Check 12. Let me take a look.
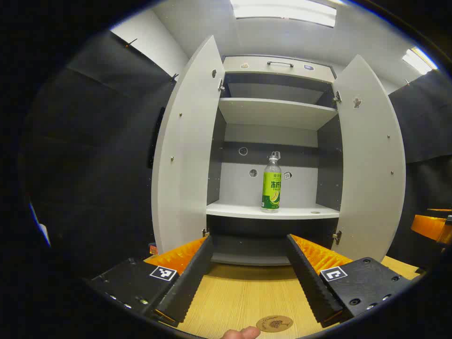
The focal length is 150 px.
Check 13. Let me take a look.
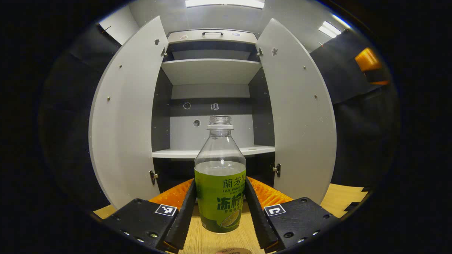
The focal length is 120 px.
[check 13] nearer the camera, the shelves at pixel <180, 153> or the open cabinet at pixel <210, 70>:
The shelves.
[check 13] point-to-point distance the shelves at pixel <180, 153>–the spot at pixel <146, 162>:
4.7 inches.
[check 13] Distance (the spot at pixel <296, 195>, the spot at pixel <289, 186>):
2.0 inches.
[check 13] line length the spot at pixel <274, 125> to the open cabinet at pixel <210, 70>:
16.6 inches.
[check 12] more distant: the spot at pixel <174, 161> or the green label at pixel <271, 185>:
The green label at pixel <271, 185>.
